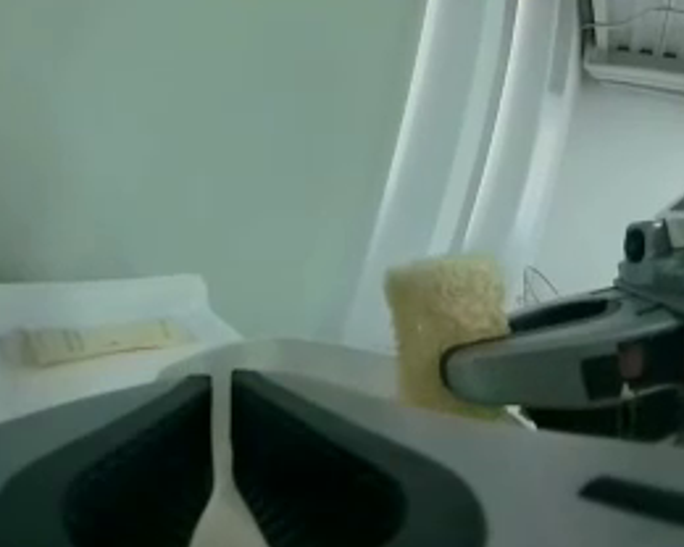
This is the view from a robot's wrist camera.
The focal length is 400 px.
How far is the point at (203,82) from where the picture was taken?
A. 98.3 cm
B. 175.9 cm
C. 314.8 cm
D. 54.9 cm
D. 54.9 cm
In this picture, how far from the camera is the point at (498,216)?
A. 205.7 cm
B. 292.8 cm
A. 205.7 cm
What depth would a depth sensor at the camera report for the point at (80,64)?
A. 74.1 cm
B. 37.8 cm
B. 37.8 cm
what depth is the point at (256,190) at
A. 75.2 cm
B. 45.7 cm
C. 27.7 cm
A. 75.2 cm
